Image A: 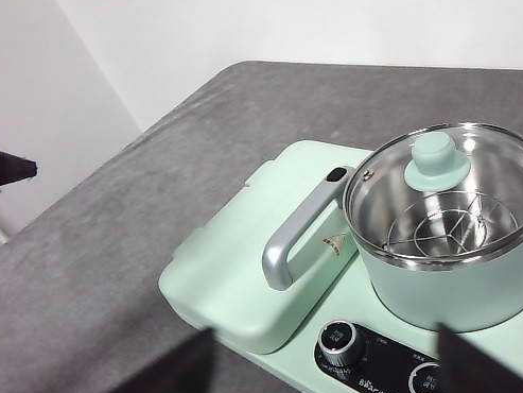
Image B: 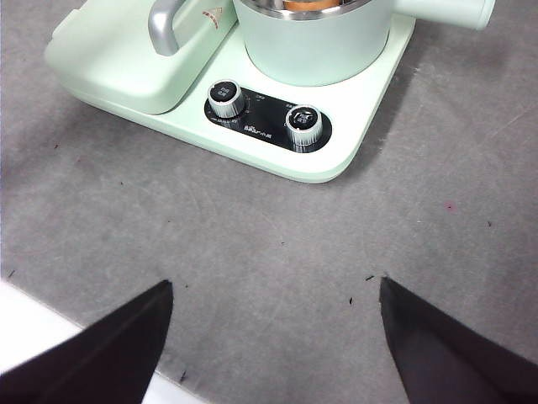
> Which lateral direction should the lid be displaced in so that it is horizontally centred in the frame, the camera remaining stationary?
right
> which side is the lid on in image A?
right
